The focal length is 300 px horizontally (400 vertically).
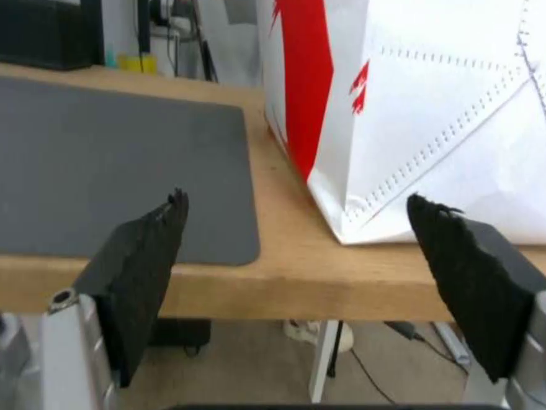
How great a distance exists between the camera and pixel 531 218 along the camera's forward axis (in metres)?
0.20

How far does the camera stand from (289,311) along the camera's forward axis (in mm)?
164

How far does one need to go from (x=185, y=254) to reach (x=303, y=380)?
1.12 metres

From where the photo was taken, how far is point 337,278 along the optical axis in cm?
16.6

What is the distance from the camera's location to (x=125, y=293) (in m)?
0.08

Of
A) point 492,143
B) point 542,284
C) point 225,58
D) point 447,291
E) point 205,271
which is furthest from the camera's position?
point 225,58

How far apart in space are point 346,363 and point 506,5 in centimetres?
121.1

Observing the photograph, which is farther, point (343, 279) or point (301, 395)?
point (301, 395)

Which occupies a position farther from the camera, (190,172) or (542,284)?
(190,172)

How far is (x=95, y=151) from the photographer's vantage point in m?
0.27

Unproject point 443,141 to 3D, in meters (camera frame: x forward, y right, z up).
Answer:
(0.181, 0.101, 0.028)

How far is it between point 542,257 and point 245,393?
3.366ft

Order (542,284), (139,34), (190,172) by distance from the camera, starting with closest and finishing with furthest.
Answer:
(542,284) → (190,172) → (139,34)

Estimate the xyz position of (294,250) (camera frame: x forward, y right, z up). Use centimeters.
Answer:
(18.3, 1.2, -2.0)

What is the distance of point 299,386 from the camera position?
3.734 ft

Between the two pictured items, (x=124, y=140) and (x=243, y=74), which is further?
(x=243, y=74)

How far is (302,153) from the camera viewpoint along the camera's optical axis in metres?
0.23

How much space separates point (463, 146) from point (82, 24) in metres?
0.71

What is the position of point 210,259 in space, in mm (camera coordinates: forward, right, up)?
(163, -34, -22)

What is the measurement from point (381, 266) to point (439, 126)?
0.07 meters

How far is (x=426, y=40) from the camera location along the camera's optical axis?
17.0 cm

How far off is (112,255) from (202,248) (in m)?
0.08

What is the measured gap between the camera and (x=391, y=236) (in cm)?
19.5
